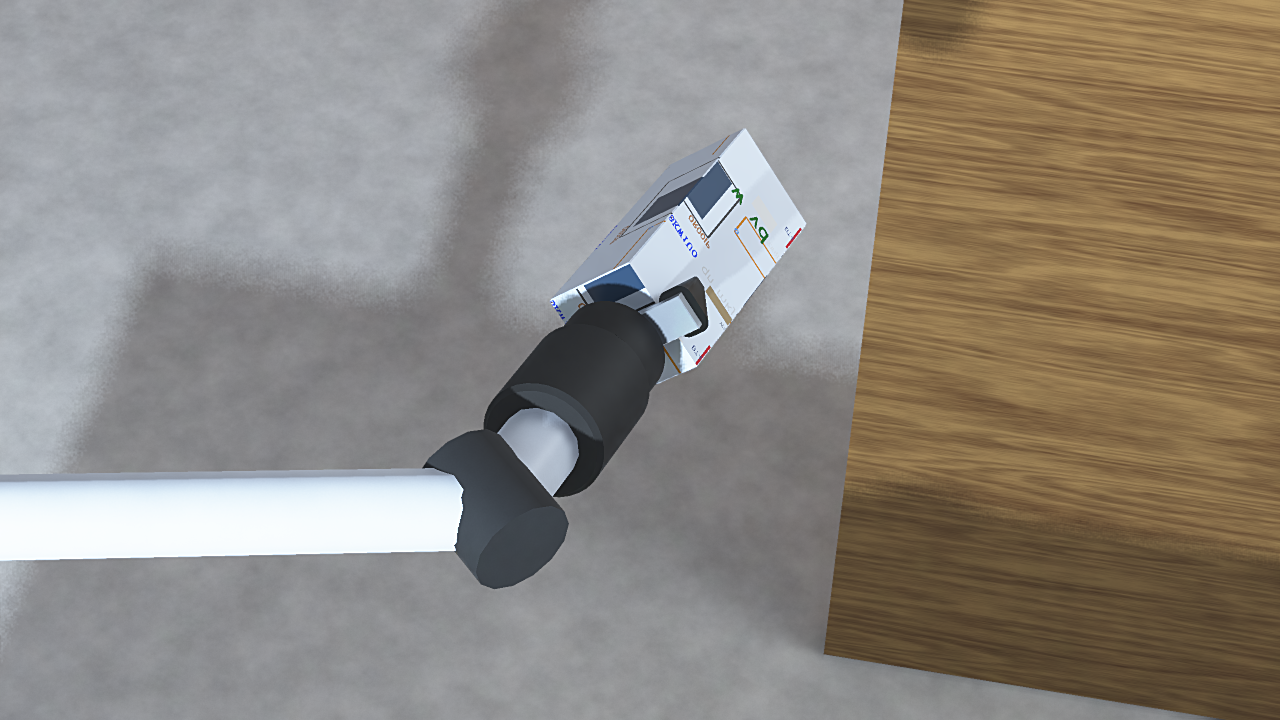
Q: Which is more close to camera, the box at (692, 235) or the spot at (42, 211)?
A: box at (692, 235)
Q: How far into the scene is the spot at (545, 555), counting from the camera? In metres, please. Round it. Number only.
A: 1.5
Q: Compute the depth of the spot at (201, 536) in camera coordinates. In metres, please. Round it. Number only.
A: 1.5
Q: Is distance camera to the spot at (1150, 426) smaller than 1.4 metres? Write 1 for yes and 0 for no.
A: 0
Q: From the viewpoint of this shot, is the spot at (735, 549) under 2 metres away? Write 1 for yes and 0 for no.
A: 0
